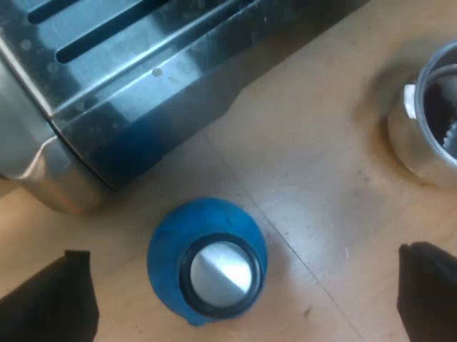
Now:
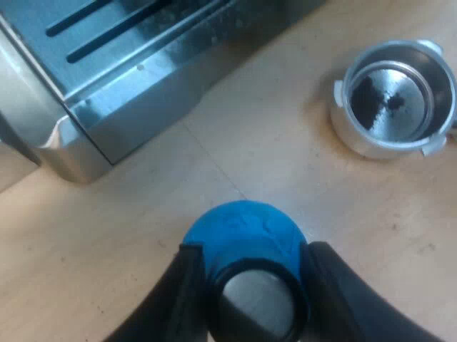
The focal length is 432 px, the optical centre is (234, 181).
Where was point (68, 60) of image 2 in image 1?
[60, 59]
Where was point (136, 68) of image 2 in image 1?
[151, 72]
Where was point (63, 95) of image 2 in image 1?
[52, 107]
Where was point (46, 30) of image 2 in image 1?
[29, 15]
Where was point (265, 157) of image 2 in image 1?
[303, 180]
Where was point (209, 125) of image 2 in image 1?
[235, 138]
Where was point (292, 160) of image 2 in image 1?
[336, 185]
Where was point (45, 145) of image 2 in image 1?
[23, 176]
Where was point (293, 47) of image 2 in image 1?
[342, 41]
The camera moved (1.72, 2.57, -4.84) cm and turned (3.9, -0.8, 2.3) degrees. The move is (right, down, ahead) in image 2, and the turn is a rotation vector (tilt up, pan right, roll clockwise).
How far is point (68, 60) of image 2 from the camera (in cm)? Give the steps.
Match in image 1: (60, 59)
Lens distortion: small
Corrected for the turn = (60, 59) rotated by (-3.9, 0.8, -2.3) degrees = (66, 98)
Parallax in y = 98 - 60 = 38 px
Pixels from centre = 98 - 181 = -83 px
Depth = (focal length × move down - pixels from centre × move ahead) / parallax = (432 × 2.57 - (-83) × (-4.84)) / 38 = (1110.24 - 401.72) / 38 = 708.52 / 38 = 18.6 cm
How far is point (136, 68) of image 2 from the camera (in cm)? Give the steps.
Match in image 1: (151, 72)
Lens distortion: small
Corrected for the turn = (151, 72) rotated by (-3.9, 0.8, -2.3) degrees = (155, 106)
Parallax in y = 106 - 68 = 38 px
Pixels from centre = 106 - 181 = -75 px
Depth = (focal length × move down - pixels from centre × move ahead) / parallax = (432 × 2.57 - (-75) × (-4.84)) / 38 = (1110.24 - 363) / 38 = 747.24 / 38 = 19.7 cm
